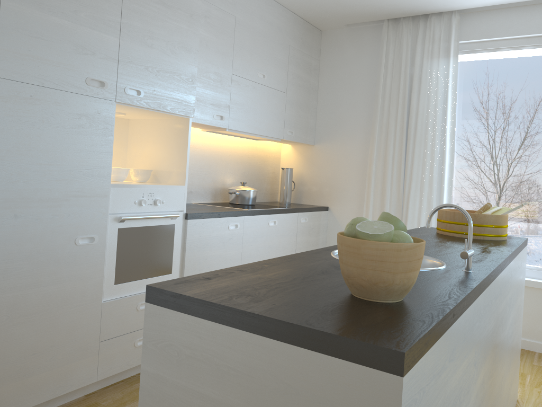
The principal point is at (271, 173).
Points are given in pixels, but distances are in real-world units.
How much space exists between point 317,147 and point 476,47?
1667 mm

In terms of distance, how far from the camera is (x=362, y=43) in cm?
448

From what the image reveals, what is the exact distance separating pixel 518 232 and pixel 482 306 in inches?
107

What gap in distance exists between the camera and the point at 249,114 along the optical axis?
376 centimetres

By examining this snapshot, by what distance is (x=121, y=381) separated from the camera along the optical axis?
2658 millimetres

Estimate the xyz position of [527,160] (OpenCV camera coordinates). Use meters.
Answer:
(2.06, -0.11, 3.77)

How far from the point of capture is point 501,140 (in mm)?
3879

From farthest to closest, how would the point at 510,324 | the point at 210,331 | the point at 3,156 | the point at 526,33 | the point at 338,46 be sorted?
the point at 338,46
the point at 526,33
the point at 510,324
the point at 3,156
the point at 210,331

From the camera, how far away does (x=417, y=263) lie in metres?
1.05

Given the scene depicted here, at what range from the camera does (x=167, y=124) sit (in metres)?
3.03

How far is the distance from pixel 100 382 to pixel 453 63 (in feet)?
11.6

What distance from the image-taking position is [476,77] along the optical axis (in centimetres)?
400

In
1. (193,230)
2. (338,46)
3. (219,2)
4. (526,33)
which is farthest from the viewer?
(338,46)

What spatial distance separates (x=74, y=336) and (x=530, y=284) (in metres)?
3.23

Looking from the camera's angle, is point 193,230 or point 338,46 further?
point 338,46

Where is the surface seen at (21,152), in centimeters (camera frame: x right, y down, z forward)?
(-108, -9, 203)

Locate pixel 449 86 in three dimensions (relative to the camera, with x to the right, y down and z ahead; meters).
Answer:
(1.51, -0.74, 3.97)

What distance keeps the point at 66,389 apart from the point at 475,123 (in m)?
3.55

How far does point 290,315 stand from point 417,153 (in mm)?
3406

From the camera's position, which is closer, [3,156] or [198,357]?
[198,357]

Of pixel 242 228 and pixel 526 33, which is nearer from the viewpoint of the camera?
pixel 242 228

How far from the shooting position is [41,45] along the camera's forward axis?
2.08m

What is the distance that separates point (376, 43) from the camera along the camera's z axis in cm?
440
